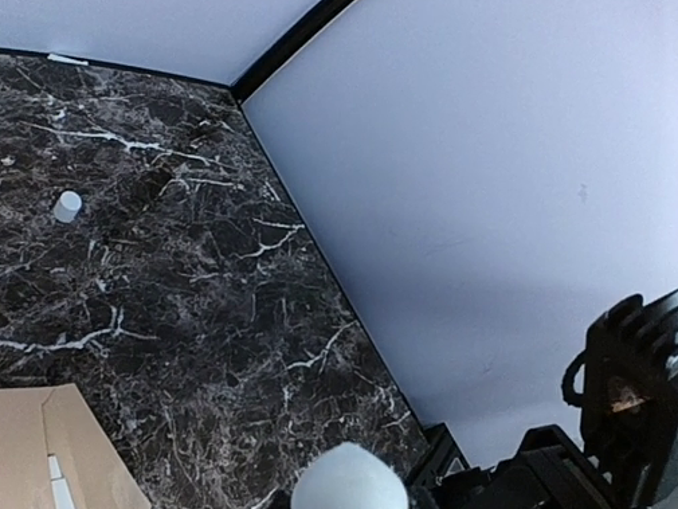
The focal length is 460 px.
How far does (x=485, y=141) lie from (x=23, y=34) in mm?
670

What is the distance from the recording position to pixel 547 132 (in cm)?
61.5

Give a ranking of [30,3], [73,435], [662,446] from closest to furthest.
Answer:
[662,446]
[73,435]
[30,3]

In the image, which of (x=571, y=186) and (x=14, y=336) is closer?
(x=14, y=336)

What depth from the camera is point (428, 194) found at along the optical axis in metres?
0.719

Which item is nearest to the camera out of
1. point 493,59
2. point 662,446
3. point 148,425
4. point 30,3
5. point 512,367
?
point 662,446

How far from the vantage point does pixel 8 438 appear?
26.3cm

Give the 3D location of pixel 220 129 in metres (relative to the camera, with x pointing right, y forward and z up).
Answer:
(-0.189, 0.705, 0.200)

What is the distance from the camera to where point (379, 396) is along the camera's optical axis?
65.6 cm

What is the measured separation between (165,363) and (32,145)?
274 millimetres

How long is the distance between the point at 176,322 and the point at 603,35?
687 millimetres

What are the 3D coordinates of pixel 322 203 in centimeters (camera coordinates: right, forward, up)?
(-2.9, 81.7, 9.1)

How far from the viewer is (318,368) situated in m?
0.590

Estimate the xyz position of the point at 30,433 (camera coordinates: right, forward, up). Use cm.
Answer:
(-23.6, 27.9, -13.5)

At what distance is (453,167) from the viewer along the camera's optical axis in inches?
27.36

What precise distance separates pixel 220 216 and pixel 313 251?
0.592 feet

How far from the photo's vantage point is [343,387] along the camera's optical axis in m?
0.605

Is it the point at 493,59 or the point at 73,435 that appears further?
the point at 493,59

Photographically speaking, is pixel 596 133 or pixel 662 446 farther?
pixel 596 133

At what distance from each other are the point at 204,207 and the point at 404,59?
40.4 centimetres

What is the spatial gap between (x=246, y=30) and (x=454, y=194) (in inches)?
17.52

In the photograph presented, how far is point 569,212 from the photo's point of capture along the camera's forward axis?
2.012 feet

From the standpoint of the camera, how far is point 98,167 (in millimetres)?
473
